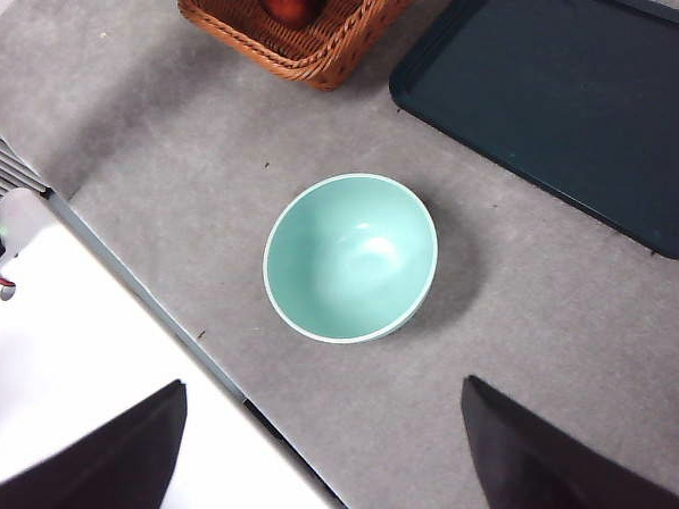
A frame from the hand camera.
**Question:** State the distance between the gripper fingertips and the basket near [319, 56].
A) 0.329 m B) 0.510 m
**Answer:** A

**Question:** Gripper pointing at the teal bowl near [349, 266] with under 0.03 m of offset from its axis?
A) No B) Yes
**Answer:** A

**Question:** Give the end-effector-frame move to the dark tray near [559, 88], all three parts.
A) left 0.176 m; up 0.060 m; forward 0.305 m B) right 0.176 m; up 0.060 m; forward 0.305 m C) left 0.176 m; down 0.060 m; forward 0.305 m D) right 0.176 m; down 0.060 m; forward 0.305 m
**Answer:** B

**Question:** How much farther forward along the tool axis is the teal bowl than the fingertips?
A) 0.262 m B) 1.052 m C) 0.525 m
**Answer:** A

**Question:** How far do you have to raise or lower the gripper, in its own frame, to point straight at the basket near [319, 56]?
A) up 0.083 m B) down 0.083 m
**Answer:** A

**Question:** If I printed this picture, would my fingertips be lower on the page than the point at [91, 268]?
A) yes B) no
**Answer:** A

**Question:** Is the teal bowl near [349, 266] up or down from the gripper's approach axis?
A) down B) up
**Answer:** A

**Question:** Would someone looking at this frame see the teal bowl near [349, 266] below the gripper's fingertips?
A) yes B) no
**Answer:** B

